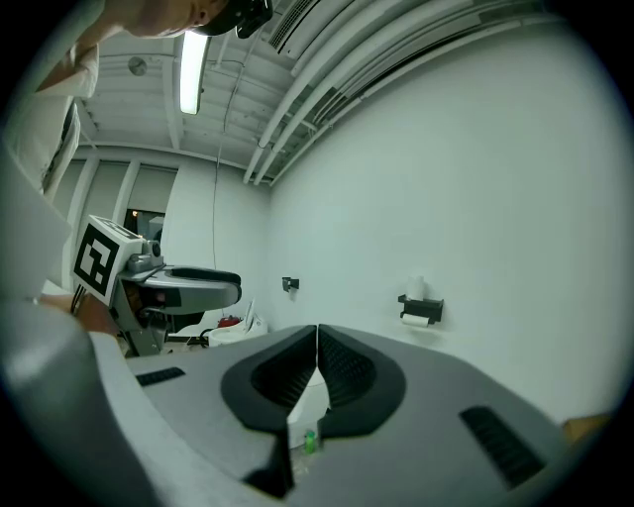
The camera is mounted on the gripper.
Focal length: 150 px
### Let me know whether the spot at pixel (413, 254) is farther from the camera than 800 mm.
no

### Need depth of the spot at pixel (380, 216) from the camera. Use mm.
747 mm

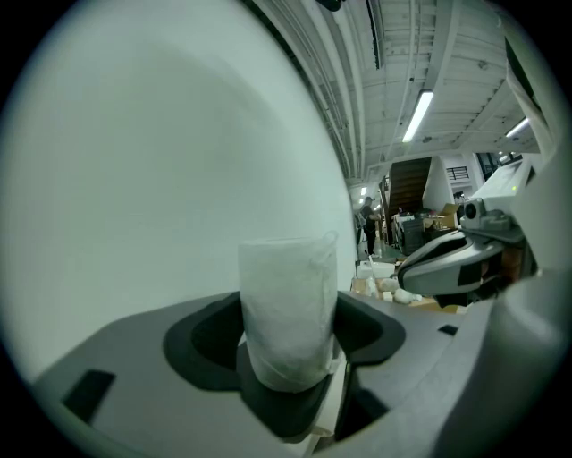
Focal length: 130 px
### Let me know whether the spot at pixel (231, 144) is farther from the camera than 59 mm.
yes

### Need depth of the spot at pixel (359, 144) from the camera. Use mm.
1921 mm

